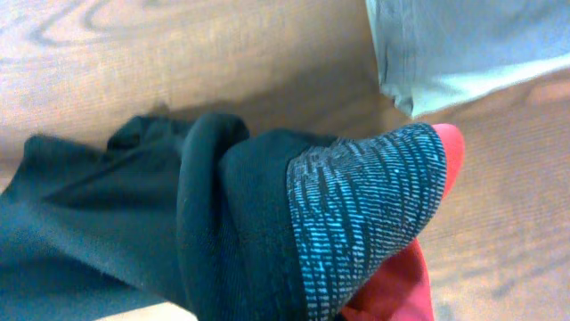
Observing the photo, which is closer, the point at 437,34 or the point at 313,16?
the point at 437,34

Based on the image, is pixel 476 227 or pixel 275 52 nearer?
pixel 476 227

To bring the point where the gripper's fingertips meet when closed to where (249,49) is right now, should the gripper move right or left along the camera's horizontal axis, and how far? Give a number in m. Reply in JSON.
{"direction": "left", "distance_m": 0.040}

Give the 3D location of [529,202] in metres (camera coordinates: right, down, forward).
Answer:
(0.238, 0.042, 0.276)

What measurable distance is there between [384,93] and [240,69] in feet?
0.571

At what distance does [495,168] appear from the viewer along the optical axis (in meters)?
0.286

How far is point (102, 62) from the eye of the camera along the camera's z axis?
40.4cm

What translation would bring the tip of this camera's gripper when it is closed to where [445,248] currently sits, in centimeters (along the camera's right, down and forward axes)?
(16.3, 5.4, 19.1)

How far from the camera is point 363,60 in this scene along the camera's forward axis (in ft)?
1.074

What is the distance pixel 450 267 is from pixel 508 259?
0.171ft

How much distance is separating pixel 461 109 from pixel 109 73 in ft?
1.456

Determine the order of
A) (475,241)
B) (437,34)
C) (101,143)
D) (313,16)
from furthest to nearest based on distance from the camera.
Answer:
(101,143)
(313,16)
(475,241)
(437,34)

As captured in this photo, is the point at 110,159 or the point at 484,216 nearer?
the point at 484,216

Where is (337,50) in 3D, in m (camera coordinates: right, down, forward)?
(0.065, -0.126, 0.335)

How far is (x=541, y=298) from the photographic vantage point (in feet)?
0.868

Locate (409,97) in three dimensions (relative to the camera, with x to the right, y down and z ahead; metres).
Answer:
(0.130, -0.063, 0.294)

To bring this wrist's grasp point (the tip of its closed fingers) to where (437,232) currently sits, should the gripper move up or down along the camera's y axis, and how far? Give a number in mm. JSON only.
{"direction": "down", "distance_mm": 39}

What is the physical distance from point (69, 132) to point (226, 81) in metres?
0.240

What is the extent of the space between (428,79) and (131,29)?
38.8 cm

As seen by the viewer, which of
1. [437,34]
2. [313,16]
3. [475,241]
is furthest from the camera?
[313,16]

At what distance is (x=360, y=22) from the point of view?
0.334 m

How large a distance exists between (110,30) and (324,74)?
31.4cm

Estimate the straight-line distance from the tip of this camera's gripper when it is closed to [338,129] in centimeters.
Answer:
24.7

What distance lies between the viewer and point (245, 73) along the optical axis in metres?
0.356

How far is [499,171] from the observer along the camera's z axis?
285mm

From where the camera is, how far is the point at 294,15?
352 mm

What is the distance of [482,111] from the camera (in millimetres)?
294
